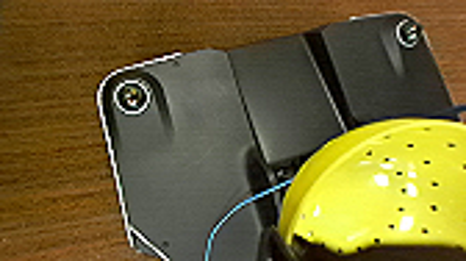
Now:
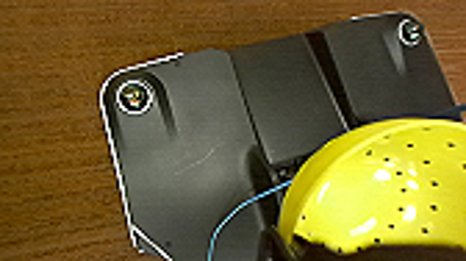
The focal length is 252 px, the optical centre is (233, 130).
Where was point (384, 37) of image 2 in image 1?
[381, 38]
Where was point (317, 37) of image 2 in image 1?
[315, 37]
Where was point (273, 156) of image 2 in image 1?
[270, 156]
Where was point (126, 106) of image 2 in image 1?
[123, 106]
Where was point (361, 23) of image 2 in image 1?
[360, 24]
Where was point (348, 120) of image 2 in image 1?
[345, 120]
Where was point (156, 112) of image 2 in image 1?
[154, 112]
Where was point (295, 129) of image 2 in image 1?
[293, 129]
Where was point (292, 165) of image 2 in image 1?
[290, 165]
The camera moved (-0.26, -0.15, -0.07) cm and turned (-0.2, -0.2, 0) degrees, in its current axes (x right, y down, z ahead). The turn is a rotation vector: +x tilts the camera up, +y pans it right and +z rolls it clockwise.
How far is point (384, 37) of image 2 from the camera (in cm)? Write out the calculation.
Same point in image 1: (381, 38)
Lens distortion: small
Corrected for the turn = (381, 38) rotated by (0.2, 0.2, 0) degrees = (382, 37)
Parallax in x = 382 − 384 = -2 px, too small to triangulate
Depth ≈ 50.5 cm
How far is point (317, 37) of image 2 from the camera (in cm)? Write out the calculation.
Same point in image 1: (315, 37)
Lens distortion: small
Corrected for the turn = (315, 37) rotated by (0.2, 0.2, 0) degrees = (316, 36)
Parallax in x = 316 − 317 = -1 px, too small to triangulate
Depth ≈ 50.4 cm
